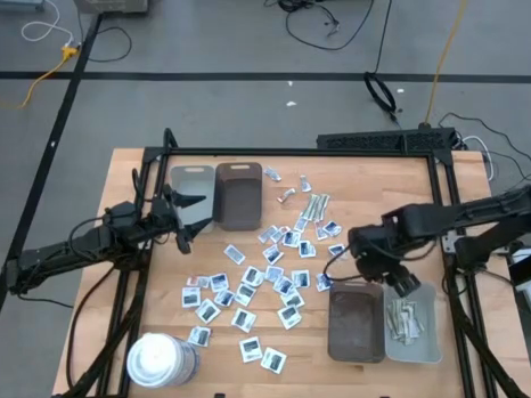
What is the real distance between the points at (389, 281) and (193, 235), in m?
0.481
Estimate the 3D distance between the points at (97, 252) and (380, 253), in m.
0.650
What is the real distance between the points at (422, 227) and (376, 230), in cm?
8.6
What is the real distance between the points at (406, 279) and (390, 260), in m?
0.065
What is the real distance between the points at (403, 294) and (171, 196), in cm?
60.4
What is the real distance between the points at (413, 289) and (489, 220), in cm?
21.6
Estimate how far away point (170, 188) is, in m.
0.905
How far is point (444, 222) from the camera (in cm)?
65.2
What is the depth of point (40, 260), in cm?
83.0
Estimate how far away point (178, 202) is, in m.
0.923
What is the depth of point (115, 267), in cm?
93.4
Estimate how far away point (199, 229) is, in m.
0.905
